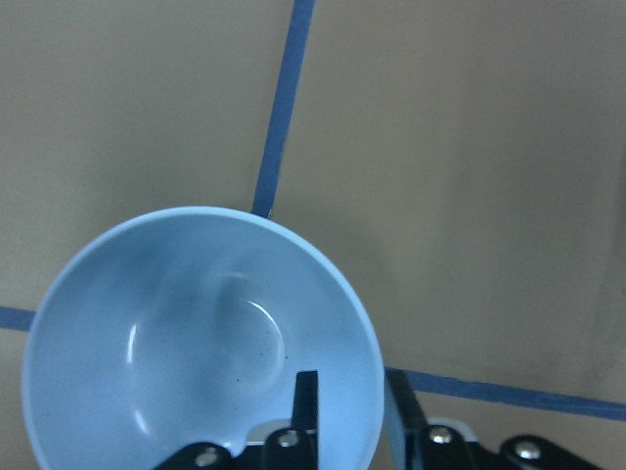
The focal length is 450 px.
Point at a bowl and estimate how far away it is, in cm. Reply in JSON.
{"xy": [197, 343], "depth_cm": 21.2}
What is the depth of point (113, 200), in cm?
21.8
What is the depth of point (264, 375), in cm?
21.6
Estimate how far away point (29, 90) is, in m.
0.211
